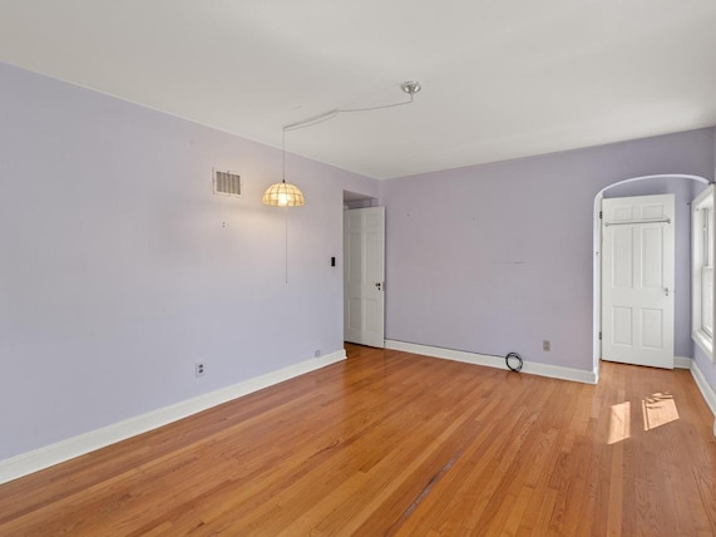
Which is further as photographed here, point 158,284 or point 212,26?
point 158,284

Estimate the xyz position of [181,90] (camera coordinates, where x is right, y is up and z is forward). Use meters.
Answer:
(-1.31, 1.32, 2.76)

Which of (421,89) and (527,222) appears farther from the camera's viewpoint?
(527,222)

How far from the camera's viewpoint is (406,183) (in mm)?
5455

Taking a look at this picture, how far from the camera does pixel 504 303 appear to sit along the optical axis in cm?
458

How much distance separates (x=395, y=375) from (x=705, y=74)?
149 inches

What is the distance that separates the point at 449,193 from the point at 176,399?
404cm

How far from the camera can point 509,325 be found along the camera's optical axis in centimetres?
454

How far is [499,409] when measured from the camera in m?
3.33

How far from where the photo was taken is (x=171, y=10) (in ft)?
6.12

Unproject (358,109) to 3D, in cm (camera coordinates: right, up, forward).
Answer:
(1, 133, 305)

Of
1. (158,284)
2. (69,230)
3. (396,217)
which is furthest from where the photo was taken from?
(396,217)

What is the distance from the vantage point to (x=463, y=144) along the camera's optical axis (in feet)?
13.0

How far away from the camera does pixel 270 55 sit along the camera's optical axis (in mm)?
2259

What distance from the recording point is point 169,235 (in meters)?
3.21

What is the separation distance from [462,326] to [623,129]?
2.87 m

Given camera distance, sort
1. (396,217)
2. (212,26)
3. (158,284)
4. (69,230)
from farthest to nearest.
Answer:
(396,217) > (158,284) > (69,230) > (212,26)

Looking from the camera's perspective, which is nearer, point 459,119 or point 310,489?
point 310,489

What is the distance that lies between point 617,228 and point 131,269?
5624mm

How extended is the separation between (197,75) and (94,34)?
1.90ft

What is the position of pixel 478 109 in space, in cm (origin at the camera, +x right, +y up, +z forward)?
(102, 134, 301)

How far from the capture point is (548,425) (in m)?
2.98

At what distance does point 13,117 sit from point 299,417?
9.78ft
